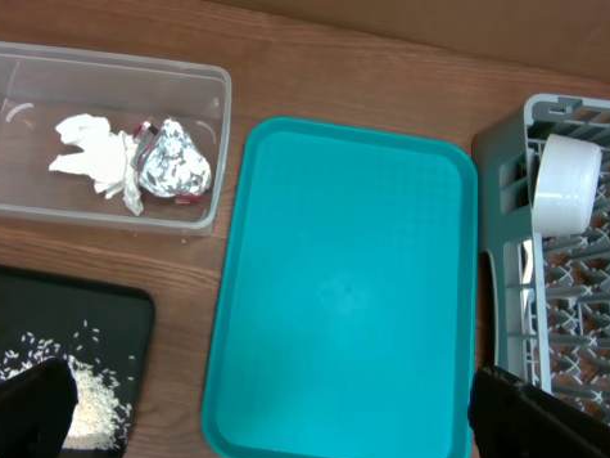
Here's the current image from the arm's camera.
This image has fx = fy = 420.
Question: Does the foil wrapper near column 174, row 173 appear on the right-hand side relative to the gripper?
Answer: no

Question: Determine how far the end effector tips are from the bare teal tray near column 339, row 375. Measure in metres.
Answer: 0.420 metres

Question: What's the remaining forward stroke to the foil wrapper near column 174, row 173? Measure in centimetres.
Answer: 39.8 centimetres

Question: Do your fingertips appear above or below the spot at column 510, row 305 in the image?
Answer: below

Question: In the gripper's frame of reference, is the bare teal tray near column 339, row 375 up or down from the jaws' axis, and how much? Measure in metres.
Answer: 0.290 metres down

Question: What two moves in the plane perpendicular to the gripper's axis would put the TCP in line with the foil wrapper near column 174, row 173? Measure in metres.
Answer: 0.118 metres left, then 0.079 metres down

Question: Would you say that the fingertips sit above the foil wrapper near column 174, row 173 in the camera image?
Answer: no

